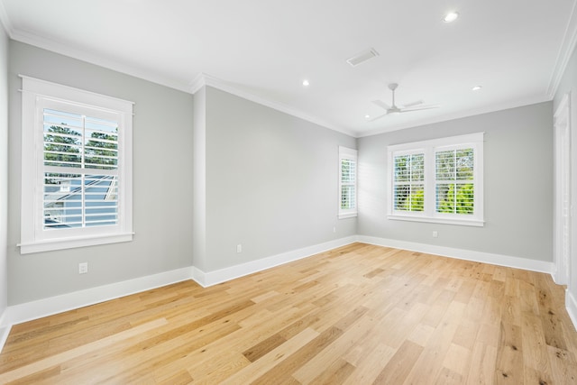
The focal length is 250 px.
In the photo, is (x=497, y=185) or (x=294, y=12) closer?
(x=294, y=12)

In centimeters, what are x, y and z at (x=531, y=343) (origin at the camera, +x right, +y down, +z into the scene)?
(205, 127, 206)

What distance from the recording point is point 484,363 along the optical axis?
1.82 metres

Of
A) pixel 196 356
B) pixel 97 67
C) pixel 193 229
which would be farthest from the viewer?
pixel 193 229

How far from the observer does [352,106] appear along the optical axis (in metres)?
4.40

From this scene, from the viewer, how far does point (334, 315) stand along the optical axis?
2.54m

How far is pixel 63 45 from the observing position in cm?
258

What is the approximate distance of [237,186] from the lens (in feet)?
12.1

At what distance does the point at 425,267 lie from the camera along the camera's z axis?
163 inches

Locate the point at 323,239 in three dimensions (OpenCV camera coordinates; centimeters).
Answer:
(74, 100, 522)

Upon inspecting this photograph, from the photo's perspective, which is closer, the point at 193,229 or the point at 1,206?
the point at 1,206

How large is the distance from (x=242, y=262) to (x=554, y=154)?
200 inches

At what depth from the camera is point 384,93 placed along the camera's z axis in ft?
12.4

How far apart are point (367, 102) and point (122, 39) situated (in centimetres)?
347

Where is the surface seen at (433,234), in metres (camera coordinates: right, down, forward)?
(2.96, 0.87, 5.02)

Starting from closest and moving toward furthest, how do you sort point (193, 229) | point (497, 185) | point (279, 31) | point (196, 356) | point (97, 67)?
point (196, 356) < point (279, 31) < point (97, 67) < point (193, 229) < point (497, 185)

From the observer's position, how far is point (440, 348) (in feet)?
6.58

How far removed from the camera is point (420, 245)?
5.18 metres

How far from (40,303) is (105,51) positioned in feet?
8.97

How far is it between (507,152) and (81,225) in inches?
251

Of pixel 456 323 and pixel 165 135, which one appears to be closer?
pixel 456 323

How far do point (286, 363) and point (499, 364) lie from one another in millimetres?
1576

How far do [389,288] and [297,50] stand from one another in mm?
3126
